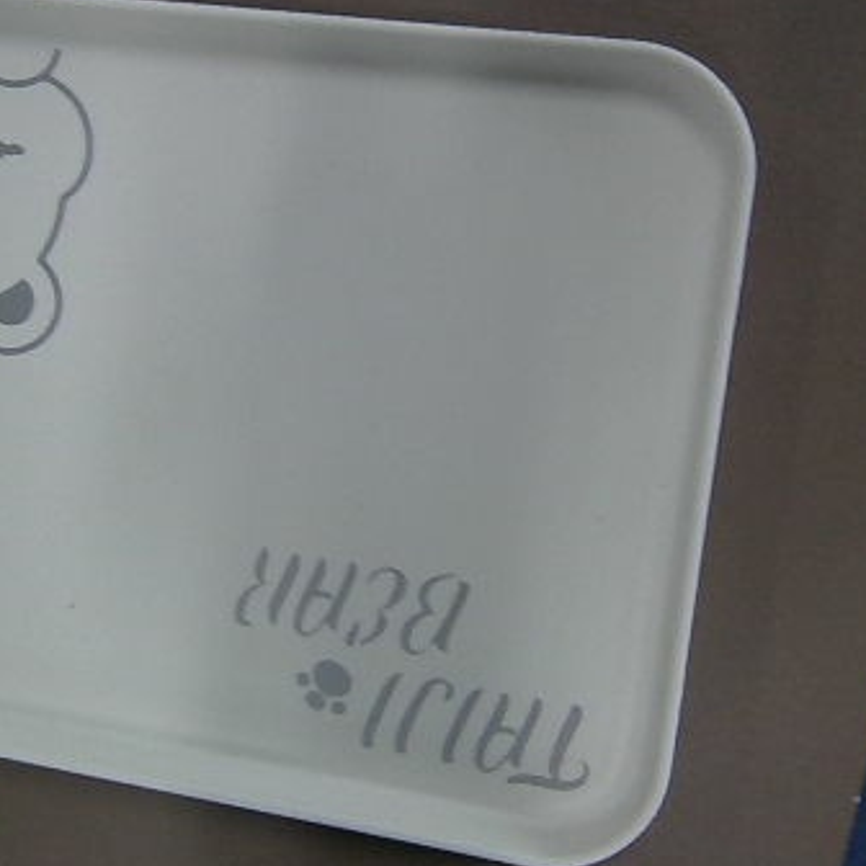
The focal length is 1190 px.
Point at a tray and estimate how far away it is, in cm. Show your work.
Pixel: (194, 400)
Edges: (162, 788), (228, 10)
Size in pixels = √((228 − 162)² + (788 − 10)²) = 781 px
Real size ≈ 22.4 cm
Depth = focal length × real size ÷ size in pixels = 1190 × 22.4 ÷ 781 = 34.1 cm
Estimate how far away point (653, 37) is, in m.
0.32
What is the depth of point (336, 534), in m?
0.34
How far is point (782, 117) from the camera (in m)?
0.31
